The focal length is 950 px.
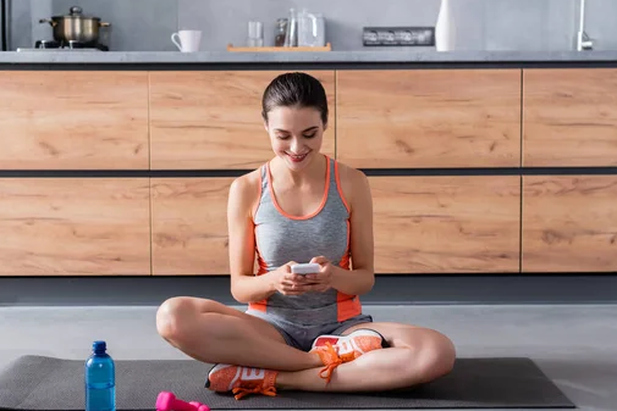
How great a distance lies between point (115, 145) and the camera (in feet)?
11.2

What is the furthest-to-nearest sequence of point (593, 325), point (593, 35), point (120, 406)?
point (593, 35) > point (593, 325) > point (120, 406)

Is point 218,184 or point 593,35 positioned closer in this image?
point 218,184

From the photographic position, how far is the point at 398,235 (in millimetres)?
3412

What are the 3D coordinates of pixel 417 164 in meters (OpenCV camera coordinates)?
(0.39, -0.15, 3.40)

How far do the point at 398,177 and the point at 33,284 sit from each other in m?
1.39

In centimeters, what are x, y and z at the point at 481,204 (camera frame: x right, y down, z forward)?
(62, 0, 341)

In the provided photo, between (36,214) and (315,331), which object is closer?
(315,331)

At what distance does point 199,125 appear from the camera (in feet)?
11.2

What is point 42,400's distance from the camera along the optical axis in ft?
6.98

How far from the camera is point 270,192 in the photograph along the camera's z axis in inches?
90.2

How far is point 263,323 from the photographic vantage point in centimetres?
221

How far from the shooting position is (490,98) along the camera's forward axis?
3.39 metres

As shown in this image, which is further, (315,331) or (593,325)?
(593,325)

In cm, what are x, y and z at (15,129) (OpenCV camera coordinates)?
(-105, -27, 340)

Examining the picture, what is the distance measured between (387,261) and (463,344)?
71 centimetres

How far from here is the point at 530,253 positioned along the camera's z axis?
135 inches

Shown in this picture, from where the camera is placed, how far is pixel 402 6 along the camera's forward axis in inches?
160

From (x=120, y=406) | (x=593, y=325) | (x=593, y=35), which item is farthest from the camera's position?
(x=593, y=35)

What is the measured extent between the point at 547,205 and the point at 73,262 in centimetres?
172

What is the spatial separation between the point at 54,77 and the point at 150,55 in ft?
1.17

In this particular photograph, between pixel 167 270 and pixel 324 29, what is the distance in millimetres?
1276

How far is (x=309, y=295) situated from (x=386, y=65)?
1.36m
